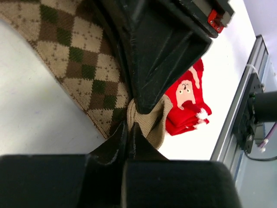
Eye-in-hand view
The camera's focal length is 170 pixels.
how far ahead of the gripper tips is the metal rail at (234, 109) along its axis -> The approach-axis offset between the TCP and the metal rail at (234, 109) is 119 millimeters.
right of the claw: the metal rail at (234, 109)? Answer yes or no. -> yes
